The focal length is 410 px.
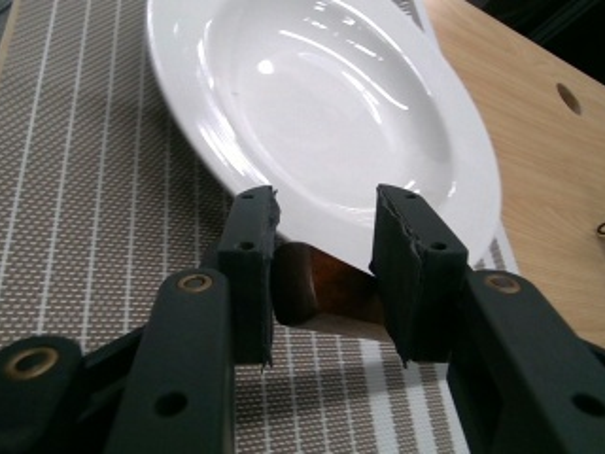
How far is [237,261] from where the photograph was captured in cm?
7.8

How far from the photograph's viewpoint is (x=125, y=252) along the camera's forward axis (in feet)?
0.494

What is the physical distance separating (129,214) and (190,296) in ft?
0.328

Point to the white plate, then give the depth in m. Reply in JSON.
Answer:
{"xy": [473, 190], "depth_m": 0.234}

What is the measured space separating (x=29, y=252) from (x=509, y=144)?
36.6 cm

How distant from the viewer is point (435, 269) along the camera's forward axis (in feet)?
0.260

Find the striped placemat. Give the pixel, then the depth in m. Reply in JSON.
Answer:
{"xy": [70, 190], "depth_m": 0.149}

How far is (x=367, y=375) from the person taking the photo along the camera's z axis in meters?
0.183

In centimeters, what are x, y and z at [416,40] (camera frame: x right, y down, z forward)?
(7.6, -12.4, 27.3)

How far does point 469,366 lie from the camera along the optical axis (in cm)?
7.6

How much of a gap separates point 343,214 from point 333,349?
0.213 feet

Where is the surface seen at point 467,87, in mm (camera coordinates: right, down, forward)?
(148, -125, 368)

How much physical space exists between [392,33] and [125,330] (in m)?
0.237

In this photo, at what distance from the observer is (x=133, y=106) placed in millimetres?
178

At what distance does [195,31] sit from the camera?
173mm

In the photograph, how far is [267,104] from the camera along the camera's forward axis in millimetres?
213

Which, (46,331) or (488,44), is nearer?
(46,331)

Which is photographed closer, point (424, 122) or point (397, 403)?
point (397, 403)

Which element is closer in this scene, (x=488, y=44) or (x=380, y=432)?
(x=380, y=432)
